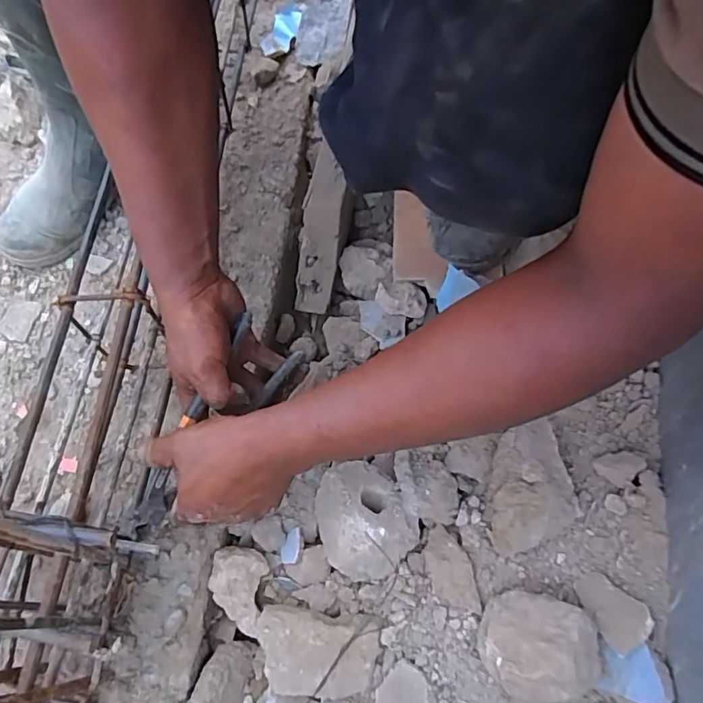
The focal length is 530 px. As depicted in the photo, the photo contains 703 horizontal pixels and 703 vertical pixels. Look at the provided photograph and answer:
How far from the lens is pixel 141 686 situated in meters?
0.43

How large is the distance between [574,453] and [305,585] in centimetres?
27.3

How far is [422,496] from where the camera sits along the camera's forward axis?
45.7cm

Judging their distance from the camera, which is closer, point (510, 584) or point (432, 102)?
point (432, 102)

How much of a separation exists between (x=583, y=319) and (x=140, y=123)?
1.017ft

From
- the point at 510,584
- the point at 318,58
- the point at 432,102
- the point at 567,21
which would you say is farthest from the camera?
the point at 318,58

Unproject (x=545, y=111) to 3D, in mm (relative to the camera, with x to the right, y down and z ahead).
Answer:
(78, -96, 227)

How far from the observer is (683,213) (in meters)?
0.21

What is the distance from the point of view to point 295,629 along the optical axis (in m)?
0.44

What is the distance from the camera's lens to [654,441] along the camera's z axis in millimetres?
456

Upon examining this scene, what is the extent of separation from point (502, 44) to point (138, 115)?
0.25 m

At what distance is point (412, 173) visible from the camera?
280mm

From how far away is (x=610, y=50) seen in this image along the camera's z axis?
8.64 inches

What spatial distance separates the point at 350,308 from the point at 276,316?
0.09 meters

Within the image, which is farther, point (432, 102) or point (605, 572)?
point (605, 572)

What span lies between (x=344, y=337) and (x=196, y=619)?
13.16 inches

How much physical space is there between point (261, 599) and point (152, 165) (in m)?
0.39

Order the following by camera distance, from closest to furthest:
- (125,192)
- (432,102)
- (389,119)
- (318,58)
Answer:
(432,102), (389,119), (125,192), (318,58)

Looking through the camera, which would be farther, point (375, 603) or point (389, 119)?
point (375, 603)

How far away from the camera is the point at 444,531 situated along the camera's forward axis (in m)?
0.47

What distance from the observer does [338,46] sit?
2.560ft

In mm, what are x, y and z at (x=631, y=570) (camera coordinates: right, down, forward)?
(213, 169, 405)

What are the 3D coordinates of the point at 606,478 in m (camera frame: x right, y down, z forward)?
(0.208, 0.106, 0.440)
